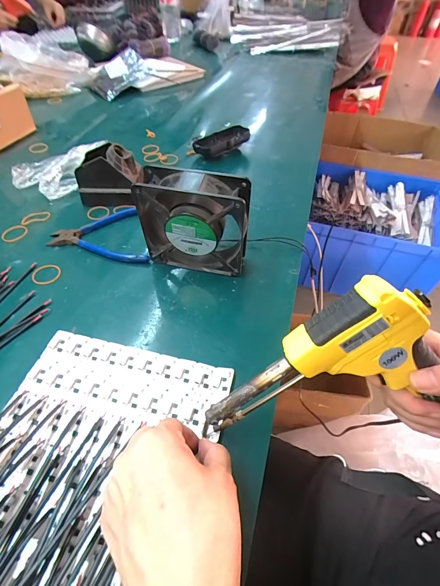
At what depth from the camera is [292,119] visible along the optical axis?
69.9cm

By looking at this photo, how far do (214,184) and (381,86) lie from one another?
2.263 meters

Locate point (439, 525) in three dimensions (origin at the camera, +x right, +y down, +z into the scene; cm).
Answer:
(23.2, 24.7, 32.1)

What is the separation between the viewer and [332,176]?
1.558 meters

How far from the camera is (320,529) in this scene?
357 mm

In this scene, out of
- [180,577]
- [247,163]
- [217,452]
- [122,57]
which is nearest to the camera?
[180,577]

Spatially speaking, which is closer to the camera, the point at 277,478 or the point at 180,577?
the point at 180,577

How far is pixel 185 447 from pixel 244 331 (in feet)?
0.530

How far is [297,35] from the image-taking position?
3.850ft

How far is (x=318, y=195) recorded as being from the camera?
1.335 metres

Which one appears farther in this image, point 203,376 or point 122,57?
point 122,57

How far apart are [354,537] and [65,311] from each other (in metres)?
0.417

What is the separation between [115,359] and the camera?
30.7 cm

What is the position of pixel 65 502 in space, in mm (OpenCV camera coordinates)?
(-117, 159, 230)

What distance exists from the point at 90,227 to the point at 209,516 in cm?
39.6

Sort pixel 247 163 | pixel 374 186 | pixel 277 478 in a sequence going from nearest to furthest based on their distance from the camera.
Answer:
pixel 277 478, pixel 247 163, pixel 374 186

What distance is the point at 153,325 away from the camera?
0.336 meters

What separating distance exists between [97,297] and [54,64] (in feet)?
2.572

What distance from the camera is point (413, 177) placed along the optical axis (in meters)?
1.428

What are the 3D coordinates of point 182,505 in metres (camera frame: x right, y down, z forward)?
(-0.019, 0.109, 0.156)

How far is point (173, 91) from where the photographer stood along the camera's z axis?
84.6 cm

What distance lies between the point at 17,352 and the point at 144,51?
41.66 inches

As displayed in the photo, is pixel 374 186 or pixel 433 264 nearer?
pixel 433 264
